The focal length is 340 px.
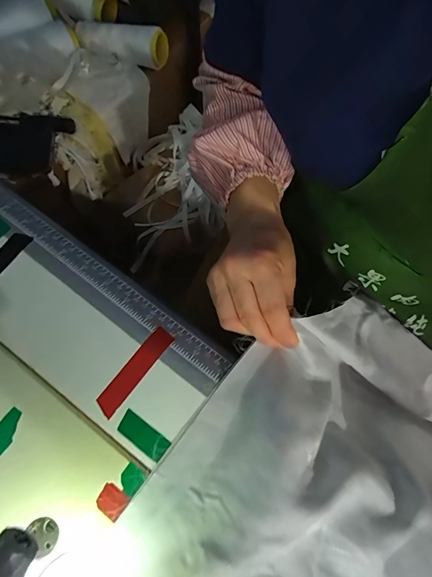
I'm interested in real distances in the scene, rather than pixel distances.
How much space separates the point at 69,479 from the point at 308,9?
1.245ft

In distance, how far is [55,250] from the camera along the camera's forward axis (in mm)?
314

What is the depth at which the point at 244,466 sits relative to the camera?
0.780 feet

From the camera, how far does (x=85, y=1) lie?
24.67 inches

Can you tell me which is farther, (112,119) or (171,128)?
(171,128)

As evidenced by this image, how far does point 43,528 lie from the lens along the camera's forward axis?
0.241 m

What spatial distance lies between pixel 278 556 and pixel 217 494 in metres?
0.051

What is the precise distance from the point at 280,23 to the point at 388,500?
362 millimetres

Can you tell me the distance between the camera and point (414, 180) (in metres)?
0.220

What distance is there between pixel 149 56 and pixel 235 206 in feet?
1.517

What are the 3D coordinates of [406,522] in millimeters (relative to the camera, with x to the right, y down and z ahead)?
(135, 165, 243)

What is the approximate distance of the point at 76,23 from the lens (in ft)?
2.033

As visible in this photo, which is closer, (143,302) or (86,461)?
(86,461)

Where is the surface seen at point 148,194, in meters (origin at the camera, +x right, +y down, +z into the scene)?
(-0.133, -0.186, 0.681)

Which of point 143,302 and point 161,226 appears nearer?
point 143,302

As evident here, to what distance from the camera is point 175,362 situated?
0.915 feet

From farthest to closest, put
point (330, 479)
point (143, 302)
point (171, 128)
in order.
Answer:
point (171, 128) → point (143, 302) → point (330, 479)

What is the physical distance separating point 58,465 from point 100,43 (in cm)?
67.5

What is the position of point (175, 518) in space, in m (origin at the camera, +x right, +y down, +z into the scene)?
(-0.028, 0.160, 0.243)

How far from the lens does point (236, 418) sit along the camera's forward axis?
26.2 cm

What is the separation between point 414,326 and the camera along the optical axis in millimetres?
373

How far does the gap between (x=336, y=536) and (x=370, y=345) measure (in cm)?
17.2

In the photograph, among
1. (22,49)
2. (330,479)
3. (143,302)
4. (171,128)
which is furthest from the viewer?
(171,128)
